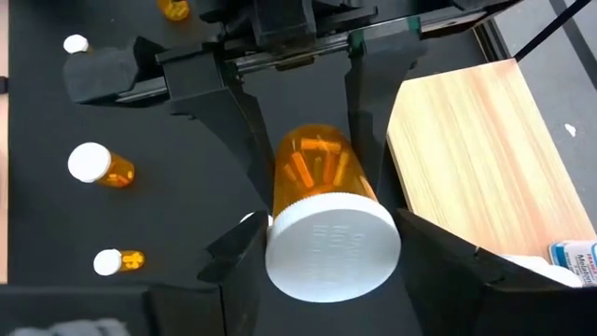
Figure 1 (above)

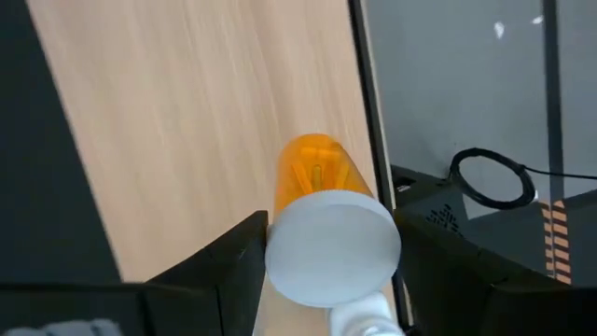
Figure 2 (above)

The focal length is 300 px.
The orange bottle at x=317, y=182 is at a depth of 11.5 cm.
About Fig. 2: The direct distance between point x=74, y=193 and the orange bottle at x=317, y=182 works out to 22.7 cm.
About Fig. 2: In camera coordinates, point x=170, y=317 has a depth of 4.1 cm.
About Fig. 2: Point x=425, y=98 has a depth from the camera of 116.9 cm.
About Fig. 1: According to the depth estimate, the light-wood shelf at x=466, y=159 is 36.2 cm from the camera.
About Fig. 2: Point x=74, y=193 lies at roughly 24.1 cm from the camera.
